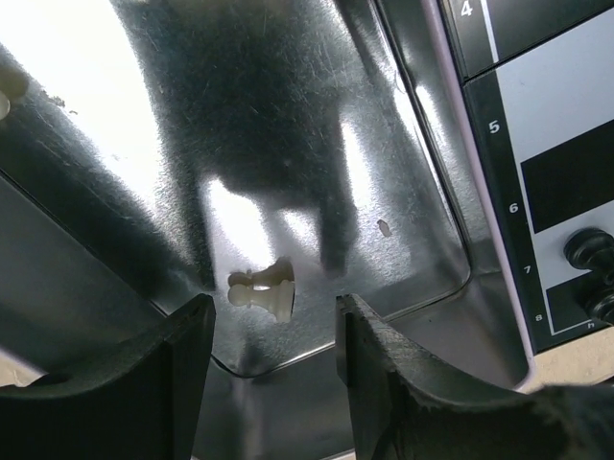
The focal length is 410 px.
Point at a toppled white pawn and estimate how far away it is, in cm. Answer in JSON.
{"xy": [266, 300], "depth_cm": 15.7}
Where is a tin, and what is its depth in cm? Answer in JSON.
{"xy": [129, 144], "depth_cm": 11.8}
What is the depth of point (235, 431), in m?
0.163
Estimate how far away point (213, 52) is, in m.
0.105
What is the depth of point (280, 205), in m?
0.137
